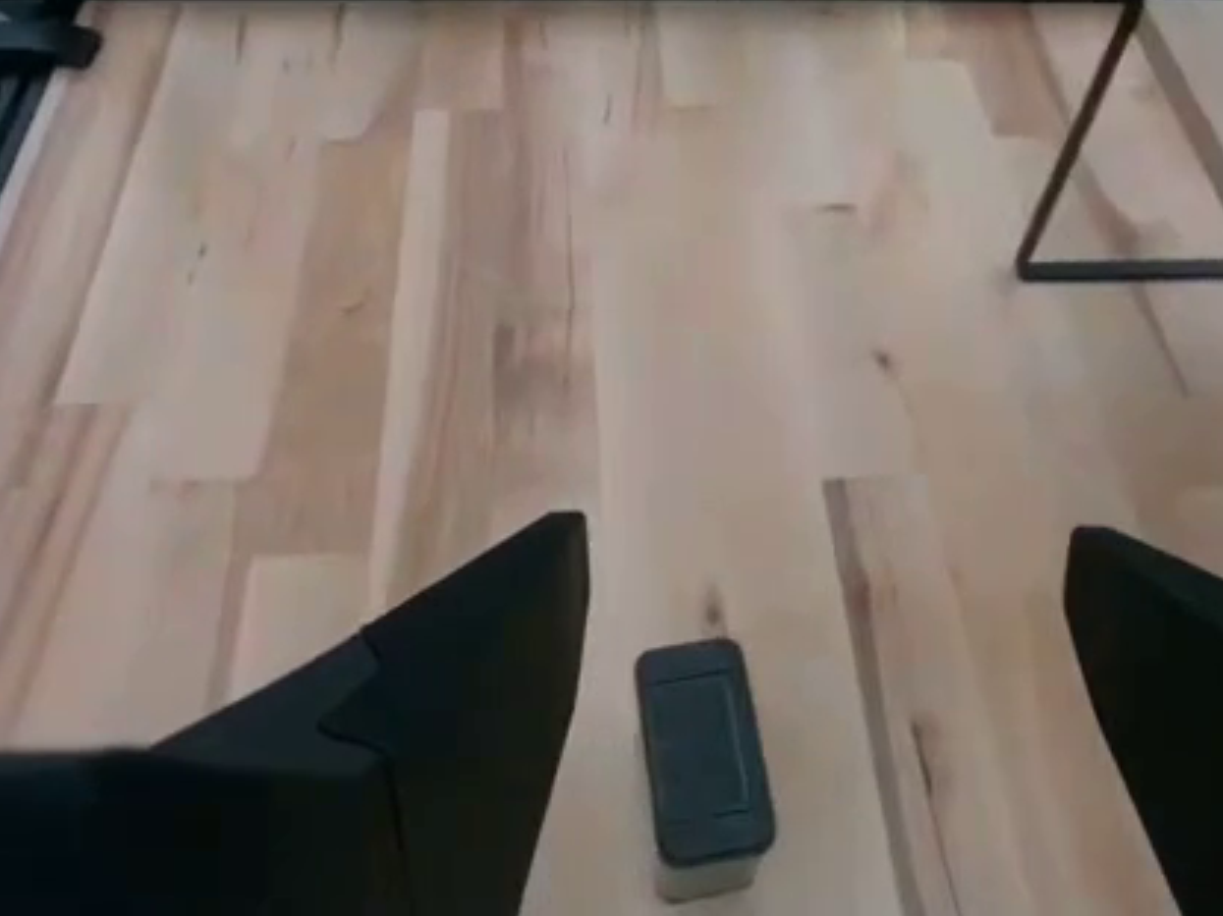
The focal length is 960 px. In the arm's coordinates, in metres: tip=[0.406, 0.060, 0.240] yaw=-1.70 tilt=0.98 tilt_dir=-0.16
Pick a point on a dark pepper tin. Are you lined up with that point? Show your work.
Dark pepper tin: at (702, 758)
Spot straight below the gripper: (752, 846)
Gap right in the picture ≈ -0.013 m
Gap up in the picture ≈ 0.023 m
Picture right, in the arm's axes = (cos(yaw), sin(yaw)) = (cos(-1.70), sin(-1.70)) = (-0.129, -0.992)
Picture up, in the arm's axes = (-sin(yaw), cos(yaw)) = (0.992, -0.129)
Move = gap right × picture right + gap up × picture up = -0.013 × (-0.129, -0.992) + 0.023 × (0.992, -0.129) = (0.024, 0.010) m
New position = tip + move = (0.406, 0.060) + (0.024, 0.010) = (0.430, 0.070) m
Length of the move = √(0.024² + 0.010²) = 0.026 m
Lined up (within 0.02 m)? 0.026 ≥ 0.02, so no
